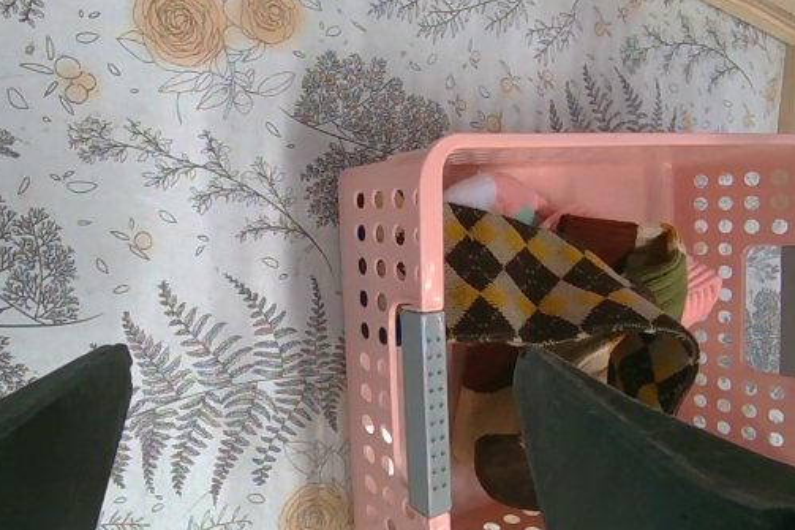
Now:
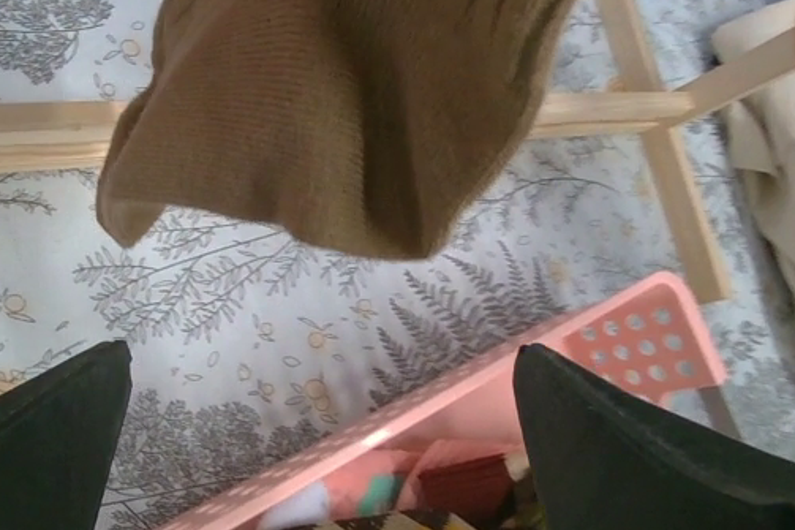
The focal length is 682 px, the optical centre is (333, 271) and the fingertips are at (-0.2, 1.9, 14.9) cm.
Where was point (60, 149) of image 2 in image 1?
out of view
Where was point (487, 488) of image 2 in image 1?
[615, 243]
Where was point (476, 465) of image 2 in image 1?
[612, 224]
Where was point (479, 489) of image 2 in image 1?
[608, 242]
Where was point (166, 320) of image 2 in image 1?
[409, 9]
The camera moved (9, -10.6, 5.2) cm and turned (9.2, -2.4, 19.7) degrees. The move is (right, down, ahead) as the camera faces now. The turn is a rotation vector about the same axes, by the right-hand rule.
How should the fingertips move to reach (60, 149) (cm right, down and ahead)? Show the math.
Match in image 1: out of view, so can't triangulate
Depth by eye ≈ 28.2 cm
Right of the camera = (x - centre x) * depth / focal length = (60 - 333) * 28.2 / 682 = -11.3 cm
Down from the camera = (y - centre y) * depth / focal length = (149 - 271) * 28.2 / 682 = -5.0 cm
Offset = (right, down, depth) - fingertips = (-11.3, -5.0, 28.2) - (-0.2, 1.9, 14.9) = (-11.1, -6.9, 13.3) cm
Would closing now pinch that exact spot? no
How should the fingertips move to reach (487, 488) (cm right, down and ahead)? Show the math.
Match in image 1: (615, 243)
Lens distortion: small
With the camera's turn undone = (615, 243) rotated by (-9.2, 2.4, -19.7) degrees = (639, 251)
Disparity in y = 251 - 488 = -237 px
Pixels from centre = 251 - 271 = -20 px
Depth = (focal length * move down - pixels from centre * move ahead) / disparity = (682 * (-10.6) - (-20) * 5.2) / (-237) = (-7229.2 - (-104)) / (-237) = -7125.2 / (-237) = 30.1 cm
Right of the camera = (x - centre x) * depth / focal length = (487 - 333) * 30.1 / 682 = 6.8 cm
Down from the camera = (y - centre y) * depth / focal length = (488 - 271) * 30.1 / 682 = 9.6 cm
Offset = (right, down, depth) - fingertips = (6.8, 9.6, 30.1) - (-0.2, 1.9, 14.9) = (7.0, 7.7, 15.2) cm
Would closing now pinch that exact spot? no
